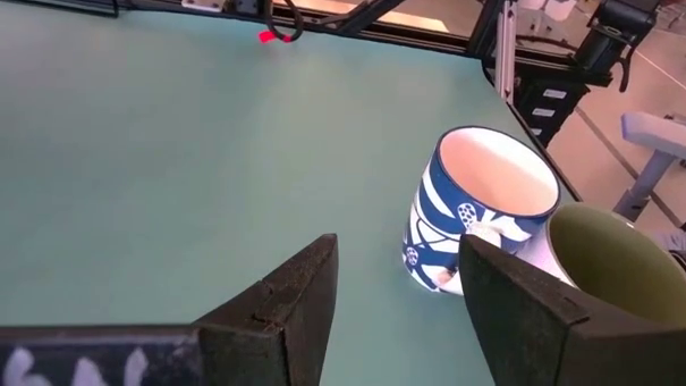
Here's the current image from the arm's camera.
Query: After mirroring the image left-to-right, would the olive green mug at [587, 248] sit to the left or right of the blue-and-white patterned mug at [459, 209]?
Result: Left.
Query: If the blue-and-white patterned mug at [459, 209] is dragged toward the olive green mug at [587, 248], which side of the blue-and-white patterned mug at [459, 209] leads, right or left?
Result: Right.
